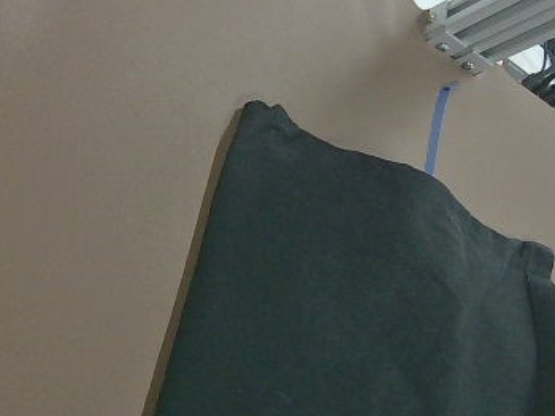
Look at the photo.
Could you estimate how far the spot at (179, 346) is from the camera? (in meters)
0.426 m, roughly.
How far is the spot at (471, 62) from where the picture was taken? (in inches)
That's 23.9 in.
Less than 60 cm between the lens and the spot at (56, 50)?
yep
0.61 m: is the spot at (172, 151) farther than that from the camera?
nope
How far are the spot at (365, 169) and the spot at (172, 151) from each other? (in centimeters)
Roughly 15.1 cm.
